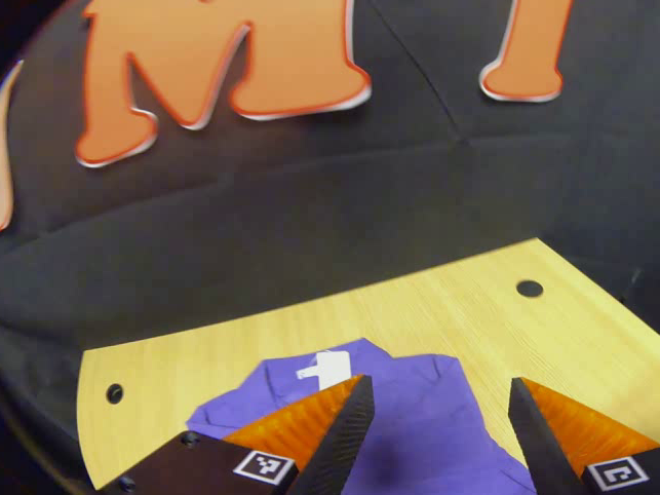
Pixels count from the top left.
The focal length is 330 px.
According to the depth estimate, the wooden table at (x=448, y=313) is 52.8 cm from the camera.
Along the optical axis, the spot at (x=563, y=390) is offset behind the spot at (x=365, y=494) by 5.0 cm.
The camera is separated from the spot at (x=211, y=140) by 36.2 cm.
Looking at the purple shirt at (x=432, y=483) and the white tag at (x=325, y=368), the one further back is the white tag.
